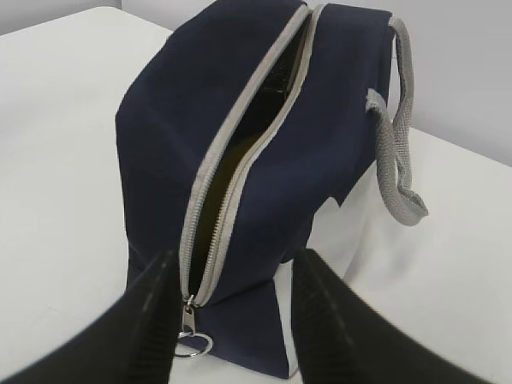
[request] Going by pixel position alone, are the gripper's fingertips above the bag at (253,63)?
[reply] no
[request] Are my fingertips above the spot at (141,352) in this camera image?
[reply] yes
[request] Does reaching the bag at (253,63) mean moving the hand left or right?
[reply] right
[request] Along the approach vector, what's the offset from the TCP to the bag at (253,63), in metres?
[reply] 0.16 metres
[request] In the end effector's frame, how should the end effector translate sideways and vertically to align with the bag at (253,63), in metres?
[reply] 0.01 metres to the right; 0.04 metres up
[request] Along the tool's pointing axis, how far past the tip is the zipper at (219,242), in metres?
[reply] 0.08 metres
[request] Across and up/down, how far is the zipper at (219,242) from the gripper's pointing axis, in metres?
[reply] 0.01 metres to the left; 0.04 metres down
